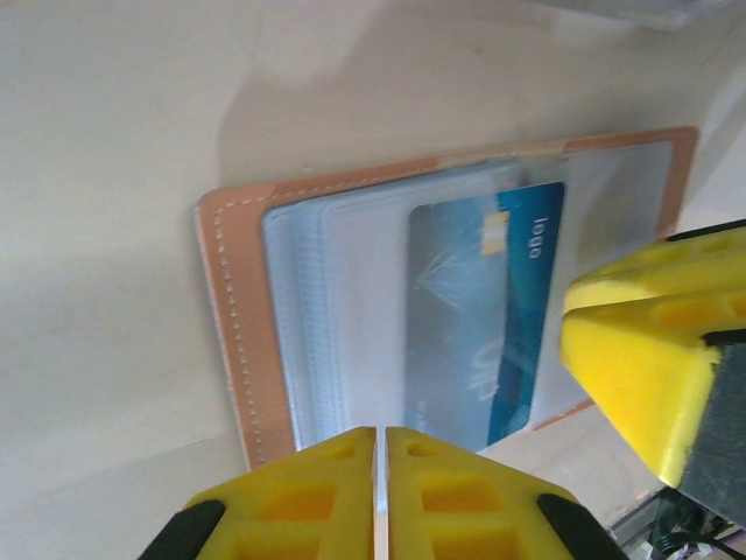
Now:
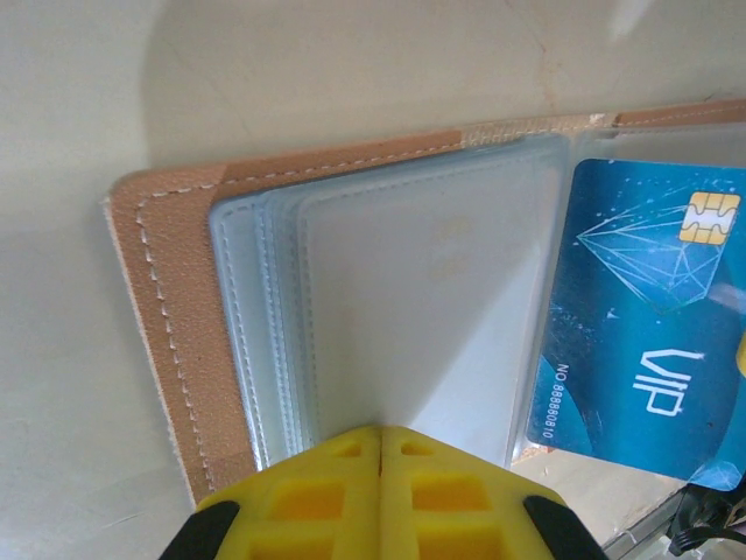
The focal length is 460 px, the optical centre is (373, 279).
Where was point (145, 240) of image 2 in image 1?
[219, 237]
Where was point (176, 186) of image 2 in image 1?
[241, 198]
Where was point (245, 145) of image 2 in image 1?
[287, 170]
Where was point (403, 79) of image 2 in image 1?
[395, 122]
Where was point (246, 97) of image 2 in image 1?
[288, 137]
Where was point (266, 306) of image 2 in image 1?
[302, 283]
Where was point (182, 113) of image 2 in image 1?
[246, 150]
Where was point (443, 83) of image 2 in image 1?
[424, 123]
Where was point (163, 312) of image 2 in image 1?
[229, 288]
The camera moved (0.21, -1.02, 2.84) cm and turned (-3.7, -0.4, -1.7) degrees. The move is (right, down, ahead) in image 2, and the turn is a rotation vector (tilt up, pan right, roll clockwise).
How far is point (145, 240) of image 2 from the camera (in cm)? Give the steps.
In image 1: (219, 237)
Lens distortion: small
Without the rotation = (219, 237) rotated by (3.7, 0.4, 1.7) degrees = (223, 202)
Shift in x = 223 - 145 = 78 px
Pixels from centre = 223 - 373 = -150 px
Depth = (focal length × move right - pixels from centre × move ahead) / shift = (460 × 0.21 - (-150) × 2.84) / 78 = (96.6 - (-426)) / 78 = 522.6 / 78 = 6.7 cm
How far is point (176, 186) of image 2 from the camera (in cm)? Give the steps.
In image 1: (241, 198)
Lens distortion: small
Without the rotation = (241, 198) rotated by (3.7, 0.4, 1.7) degrees = (246, 163)
Shift in x = 246 - 176 = 70 px
Pixels from centre = 246 - 373 = -127 px
Depth = (focal length × move right - pixels from centre × move ahead) / shift = (460 × 0.21 - (-127) × 2.84) / 70 = (96.6 - (-360.68)) / 70 = 457.28 / 70 = 6.5 cm
